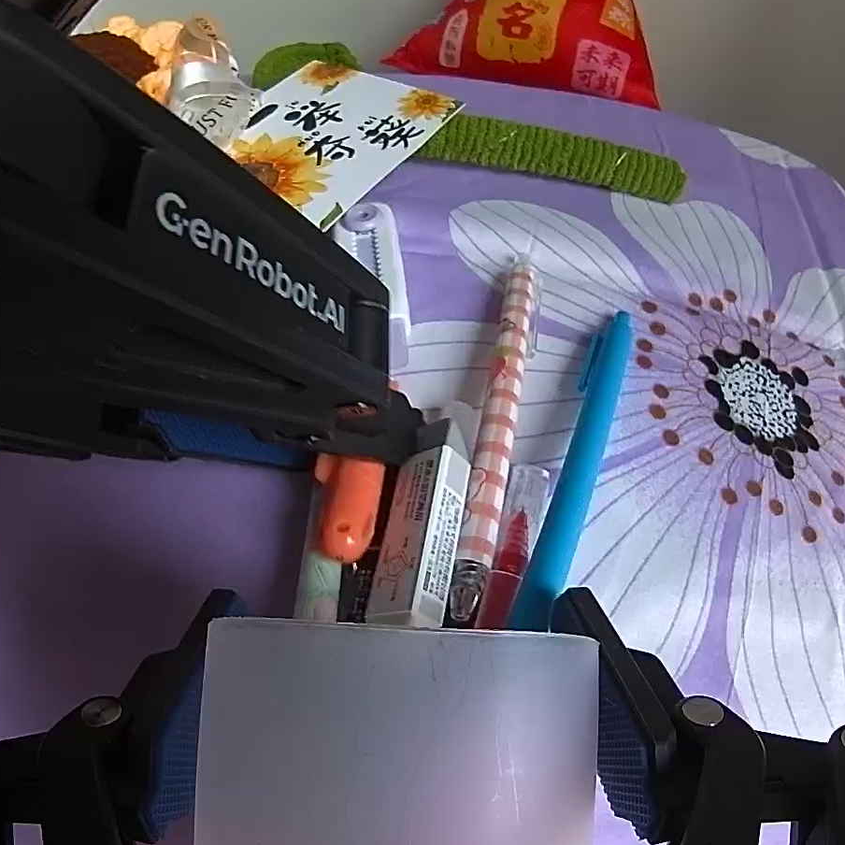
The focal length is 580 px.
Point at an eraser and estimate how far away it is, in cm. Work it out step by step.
Position in the image: (434, 529)
Opposite edges: (387, 518), (459, 532)
Span in the image = sqrt((459 - 387)**2 + (532 - 518)**2) = 73 px
Real span ~ 1.7 cm
Distance = focal length * real span / span in the image = 580 * 1.7 / 73 = 13.5 cm
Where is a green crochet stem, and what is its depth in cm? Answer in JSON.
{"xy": [555, 150], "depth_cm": 22.3}
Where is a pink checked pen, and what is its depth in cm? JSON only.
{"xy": [504, 408], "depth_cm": 15.8}
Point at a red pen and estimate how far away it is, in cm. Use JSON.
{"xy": [513, 548], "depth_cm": 14.2}
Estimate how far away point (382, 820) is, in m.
0.072
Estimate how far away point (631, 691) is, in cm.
8.4
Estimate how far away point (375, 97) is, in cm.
22.7
